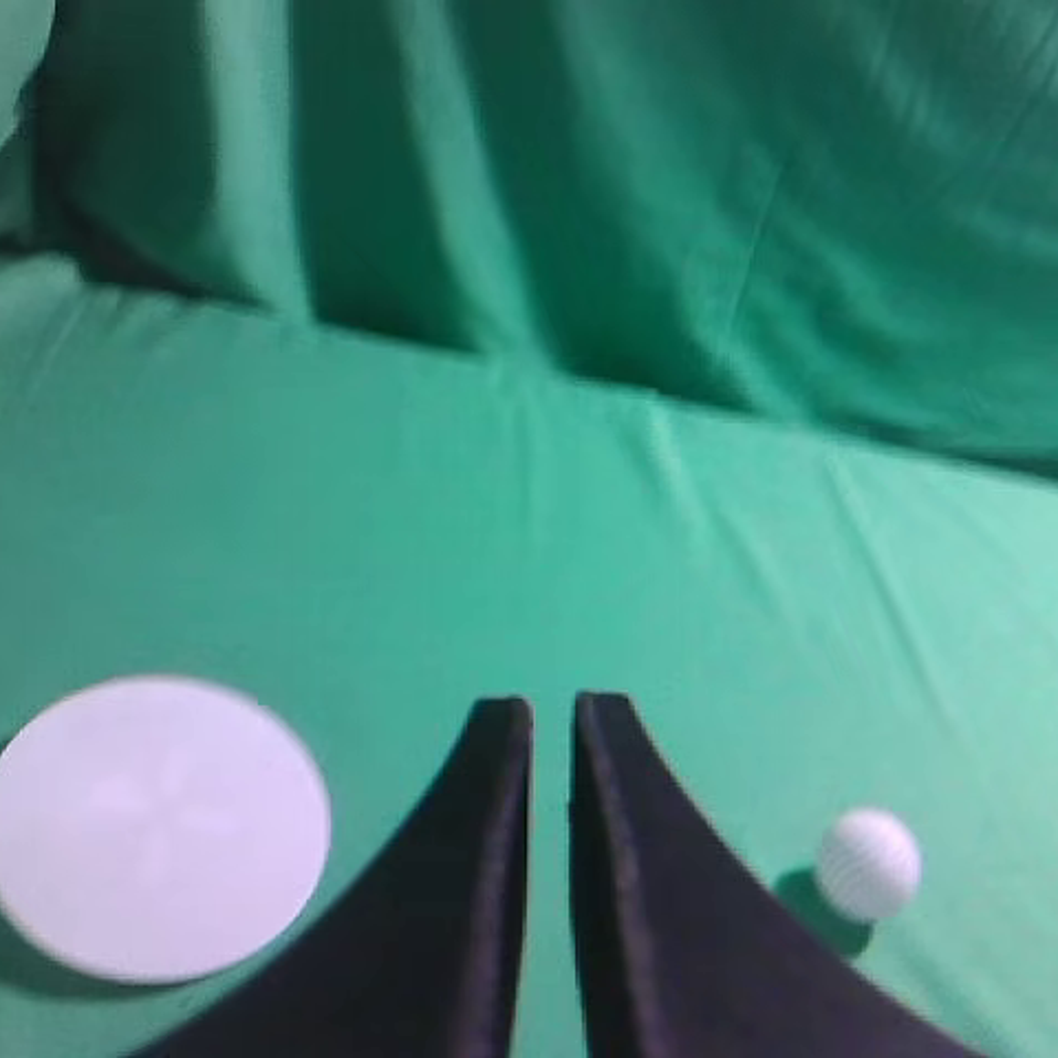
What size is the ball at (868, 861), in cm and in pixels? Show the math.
Physical size ~ 4.2 cm
Opposite edges: (868, 810), (868, 922)
Size in the image = 922 - 810 = 112 px
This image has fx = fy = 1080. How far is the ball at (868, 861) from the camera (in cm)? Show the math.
Depth = focal length * physical size / size in the image = 1080 * 4.2 / 112 = 40.5 cm
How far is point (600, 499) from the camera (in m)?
0.647
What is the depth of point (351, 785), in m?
0.429
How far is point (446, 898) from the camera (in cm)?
7.8
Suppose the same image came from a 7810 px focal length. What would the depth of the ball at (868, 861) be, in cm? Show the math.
Depth = focal length * physical size / size in the image = 7810 * 4.2 / 112 = 292.9 cm
